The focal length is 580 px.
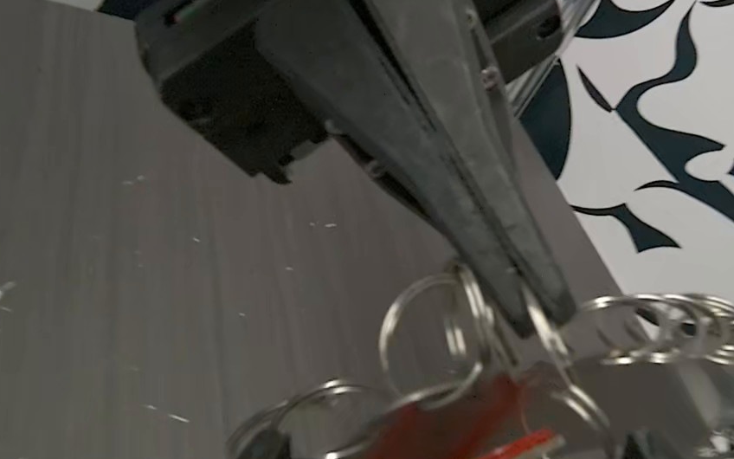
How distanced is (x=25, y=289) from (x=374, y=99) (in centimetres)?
36.1

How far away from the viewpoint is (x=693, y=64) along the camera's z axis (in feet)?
2.130

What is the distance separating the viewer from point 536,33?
0.517 ft

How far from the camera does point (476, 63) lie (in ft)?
0.371

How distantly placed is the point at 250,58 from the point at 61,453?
0.972ft

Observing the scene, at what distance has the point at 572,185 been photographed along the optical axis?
808 millimetres

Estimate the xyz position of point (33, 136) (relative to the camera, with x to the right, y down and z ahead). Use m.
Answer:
(-0.245, -0.071, 0.482)

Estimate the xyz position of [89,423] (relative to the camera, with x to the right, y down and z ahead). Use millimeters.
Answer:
(-147, 95, 374)

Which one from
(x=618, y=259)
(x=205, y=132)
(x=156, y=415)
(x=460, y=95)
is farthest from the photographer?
(x=618, y=259)

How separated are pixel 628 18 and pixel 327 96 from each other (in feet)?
2.509

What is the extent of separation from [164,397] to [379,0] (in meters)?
0.335

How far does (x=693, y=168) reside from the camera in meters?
0.647

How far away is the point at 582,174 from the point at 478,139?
747mm

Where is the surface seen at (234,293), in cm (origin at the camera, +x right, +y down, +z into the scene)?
(-9.3, 3.9, 46.5)

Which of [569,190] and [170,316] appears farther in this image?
[569,190]

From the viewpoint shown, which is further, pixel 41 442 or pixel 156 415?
pixel 156 415

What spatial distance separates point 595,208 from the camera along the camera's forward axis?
2.529 ft

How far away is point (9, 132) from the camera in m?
0.475

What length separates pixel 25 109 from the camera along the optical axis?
1.624 feet

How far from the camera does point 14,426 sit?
0.360 meters

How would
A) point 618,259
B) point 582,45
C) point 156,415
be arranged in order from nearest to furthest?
point 156,415 → point 618,259 → point 582,45

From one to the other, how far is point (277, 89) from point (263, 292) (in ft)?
1.120

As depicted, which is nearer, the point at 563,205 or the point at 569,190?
the point at 563,205
